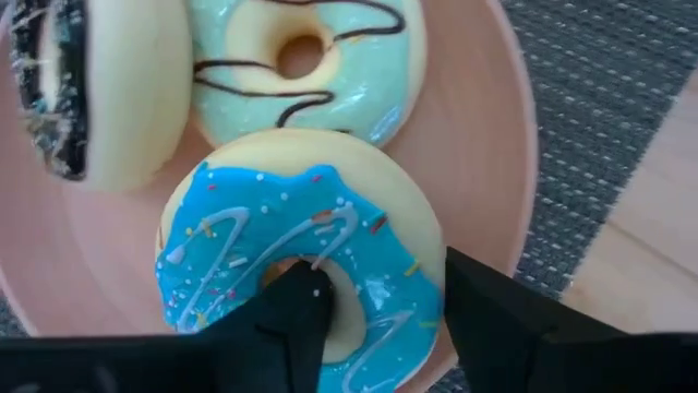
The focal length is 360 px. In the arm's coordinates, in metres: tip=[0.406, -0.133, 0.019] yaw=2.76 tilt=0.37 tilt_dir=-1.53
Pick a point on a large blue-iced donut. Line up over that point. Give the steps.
Large blue-iced donut: at (300, 257)
Spot straight below the gripper: (384, 258)
Gap right in the image ≈ -0.018 m
Gap up in the image ≈ 0.006 m
Image right, in the arm's axes = (cos(yaw), sin(yaw)) = (cos(2.76), sin(2.76)) = (-0.928, 0.372)
Image up, in the arm's axes = (-sin(yaw), cos(yaw)) = (-0.372, -0.928)
Move = gap right × image right + gap up × image up = -0.018 × (-0.928, 0.372) + 0.006 × (-0.372, -0.928) = (0.014, -0.012) m
New position = tip + move = (0.406, -0.133) + (0.014, -0.012) = (0.420, -0.145) m
Length of the move = √(0.014² + (-0.012)²) = 0.018 m
Lined up before moving (within 0.02 m)? 0.018 < 0.02, so yes
